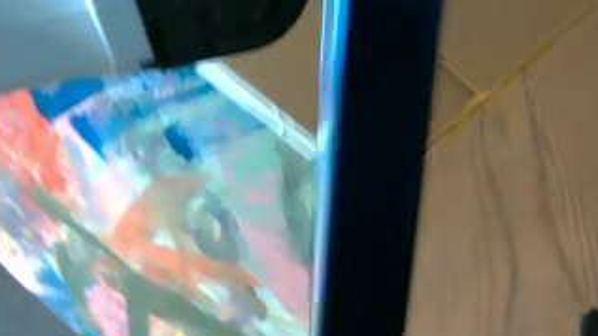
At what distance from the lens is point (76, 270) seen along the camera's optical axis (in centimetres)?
116.4

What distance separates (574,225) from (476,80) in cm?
35.7

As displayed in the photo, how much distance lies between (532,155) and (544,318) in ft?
0.683

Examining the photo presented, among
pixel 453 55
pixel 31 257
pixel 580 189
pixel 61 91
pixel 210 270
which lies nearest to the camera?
pixel 580 189

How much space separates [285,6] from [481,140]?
0.549 meters

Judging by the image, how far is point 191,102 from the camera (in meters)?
0.923

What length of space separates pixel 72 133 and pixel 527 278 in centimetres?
77.4

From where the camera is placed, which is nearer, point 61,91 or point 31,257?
point 61,91

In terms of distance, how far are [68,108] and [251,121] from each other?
30.6 cm

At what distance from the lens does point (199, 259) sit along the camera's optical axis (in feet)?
3.533

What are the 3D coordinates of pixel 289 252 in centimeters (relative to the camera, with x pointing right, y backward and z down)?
(-1.5, -102.0, 13.9)

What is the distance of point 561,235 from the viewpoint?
47.0 centimetres

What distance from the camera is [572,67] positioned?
64.0 centimetres

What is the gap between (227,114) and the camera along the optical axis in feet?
3.017

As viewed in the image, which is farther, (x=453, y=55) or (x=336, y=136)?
(x=453, y=55)

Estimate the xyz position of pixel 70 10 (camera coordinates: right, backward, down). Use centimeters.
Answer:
(-8.2, -21.9, -5.7)

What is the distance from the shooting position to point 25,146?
1040 millimetres

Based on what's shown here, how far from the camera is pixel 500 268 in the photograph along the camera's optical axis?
1.674 feet

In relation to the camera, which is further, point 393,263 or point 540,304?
point 540,304

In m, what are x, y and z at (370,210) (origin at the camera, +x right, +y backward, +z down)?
(0.006, -0.051, 0.004)

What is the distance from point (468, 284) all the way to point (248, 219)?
526mm

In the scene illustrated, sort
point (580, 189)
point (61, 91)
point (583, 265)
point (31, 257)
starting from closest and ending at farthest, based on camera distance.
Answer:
point (583, 265)
point (580, 189)
point (61, 91)
point (31, 257)

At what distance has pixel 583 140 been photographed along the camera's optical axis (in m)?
0.530
